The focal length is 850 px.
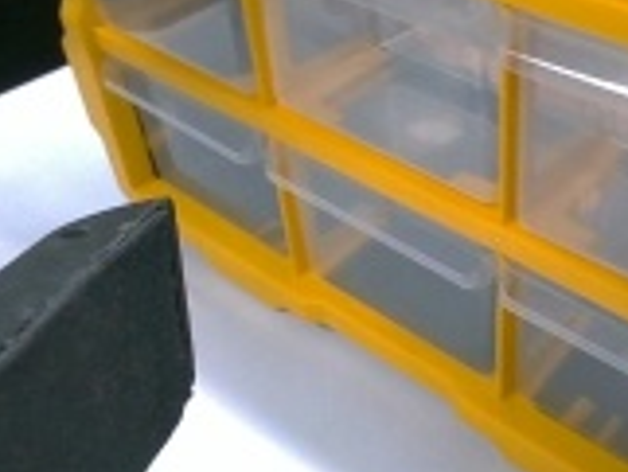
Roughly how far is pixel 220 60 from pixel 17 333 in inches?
12.16

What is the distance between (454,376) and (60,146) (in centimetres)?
32.1

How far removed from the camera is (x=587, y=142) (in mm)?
241

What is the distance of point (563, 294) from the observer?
275mm

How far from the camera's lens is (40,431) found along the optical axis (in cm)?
7.5

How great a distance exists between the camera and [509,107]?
25.4 centimetres

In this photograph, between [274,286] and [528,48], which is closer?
[528,48]

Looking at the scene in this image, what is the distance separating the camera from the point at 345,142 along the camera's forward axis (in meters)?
0.331

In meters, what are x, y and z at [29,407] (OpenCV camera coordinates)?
(-0.021, 0.013, 0.074)

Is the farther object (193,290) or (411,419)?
(193,290)

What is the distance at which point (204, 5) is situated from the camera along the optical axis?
0.360 m

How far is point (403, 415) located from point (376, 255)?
71mm

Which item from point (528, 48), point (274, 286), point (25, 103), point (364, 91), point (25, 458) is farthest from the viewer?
point (25, 103)

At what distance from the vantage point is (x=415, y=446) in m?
0.363

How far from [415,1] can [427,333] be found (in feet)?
0.538

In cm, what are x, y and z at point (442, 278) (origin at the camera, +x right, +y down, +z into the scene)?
(5.3, 1.7, 34.1)

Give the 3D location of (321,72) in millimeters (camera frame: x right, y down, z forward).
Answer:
(4, -62, 325)

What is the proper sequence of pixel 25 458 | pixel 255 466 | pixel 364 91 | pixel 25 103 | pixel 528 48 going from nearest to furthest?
pixel 25 458 → pixel 528 48 → pixel 364 91 → pixel 255 466 → pixel 25 103

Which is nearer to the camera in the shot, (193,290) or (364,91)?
(364,91)

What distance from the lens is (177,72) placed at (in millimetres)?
390

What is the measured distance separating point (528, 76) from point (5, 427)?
19.9 cm

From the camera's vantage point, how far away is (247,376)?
1.338 ft
